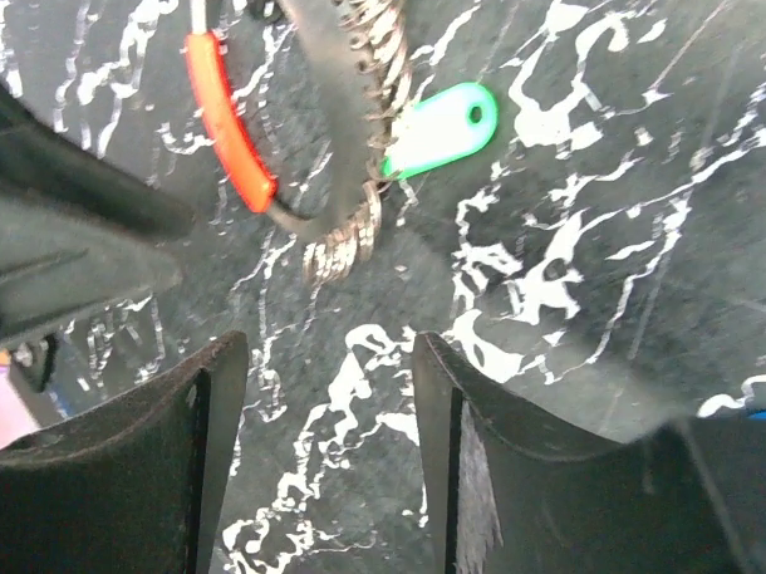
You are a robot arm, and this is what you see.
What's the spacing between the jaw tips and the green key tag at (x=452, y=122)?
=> 83 mm
